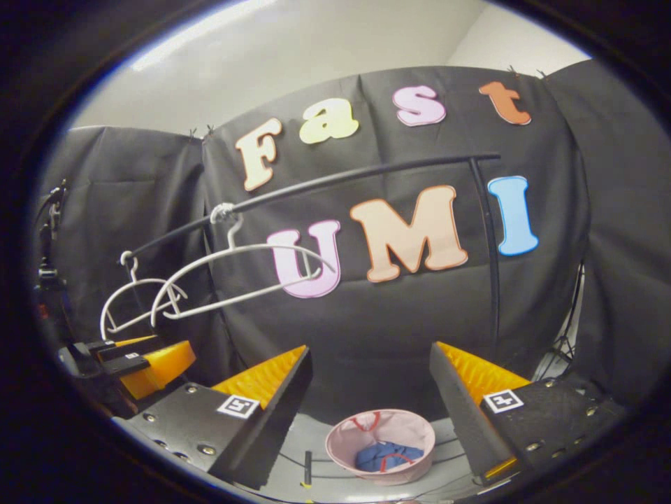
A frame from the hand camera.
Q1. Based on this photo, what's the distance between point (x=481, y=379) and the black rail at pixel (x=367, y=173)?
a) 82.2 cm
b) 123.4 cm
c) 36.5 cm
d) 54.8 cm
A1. c)

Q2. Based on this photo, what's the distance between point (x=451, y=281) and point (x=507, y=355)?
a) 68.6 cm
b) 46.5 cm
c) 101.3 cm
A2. b)

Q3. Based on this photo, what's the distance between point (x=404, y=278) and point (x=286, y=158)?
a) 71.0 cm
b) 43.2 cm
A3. a)

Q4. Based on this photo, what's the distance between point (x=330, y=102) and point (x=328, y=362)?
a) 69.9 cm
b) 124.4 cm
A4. b)

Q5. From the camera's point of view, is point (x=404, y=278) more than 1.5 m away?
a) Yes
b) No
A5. b)

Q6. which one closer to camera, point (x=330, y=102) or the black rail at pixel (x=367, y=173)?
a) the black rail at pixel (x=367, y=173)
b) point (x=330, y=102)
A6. a)

